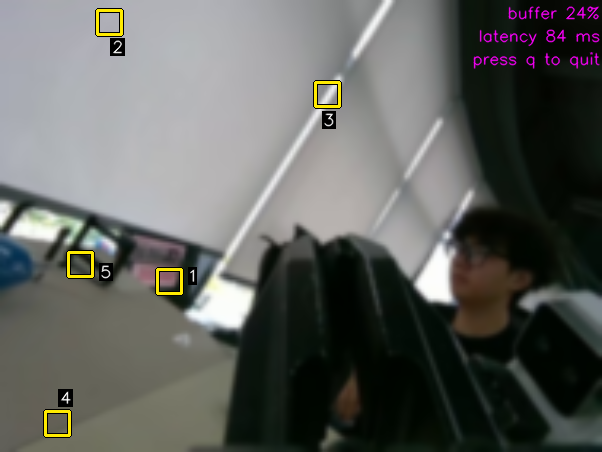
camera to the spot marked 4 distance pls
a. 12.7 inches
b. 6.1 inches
a. 12.7 inches
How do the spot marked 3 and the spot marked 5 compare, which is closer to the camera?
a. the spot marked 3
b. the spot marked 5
b. the spot marked 5
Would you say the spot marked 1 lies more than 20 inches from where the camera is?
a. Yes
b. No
a. Yes
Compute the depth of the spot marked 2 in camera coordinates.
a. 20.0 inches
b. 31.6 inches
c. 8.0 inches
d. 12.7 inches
b. 31.6 inches
